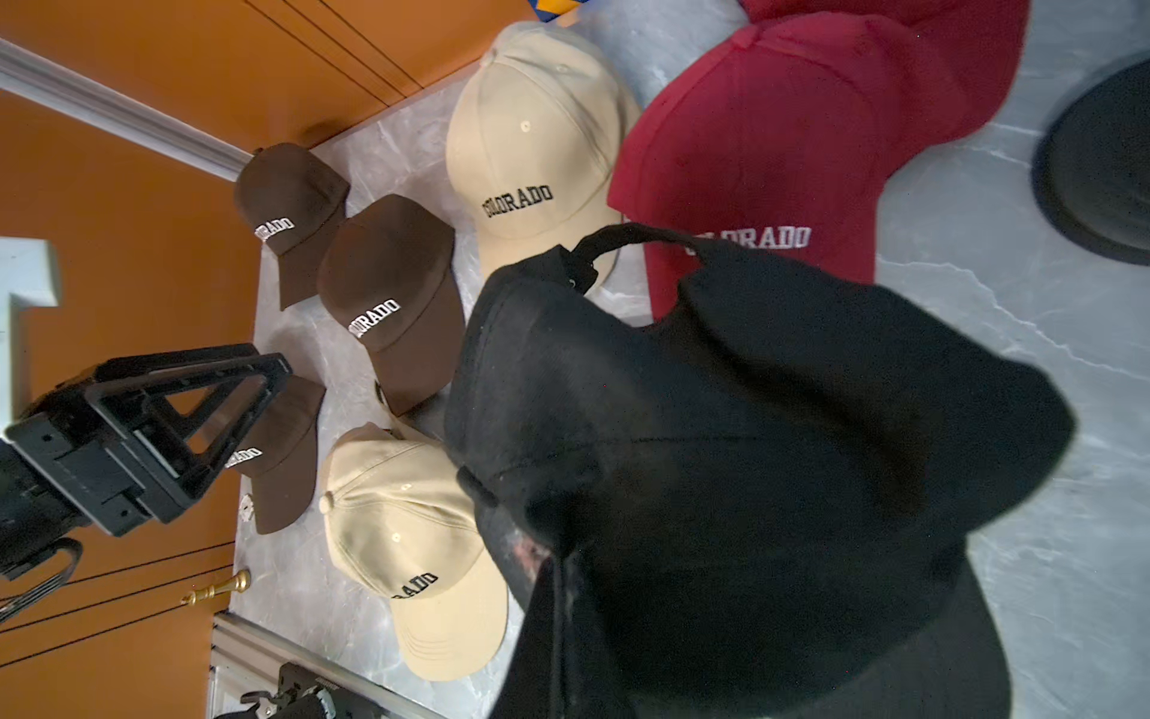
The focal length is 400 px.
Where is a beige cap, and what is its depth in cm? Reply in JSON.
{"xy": [545, 115], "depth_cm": 34.9}
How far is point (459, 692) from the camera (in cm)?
42.8
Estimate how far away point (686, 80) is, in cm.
27.0
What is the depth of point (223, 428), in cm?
23.1
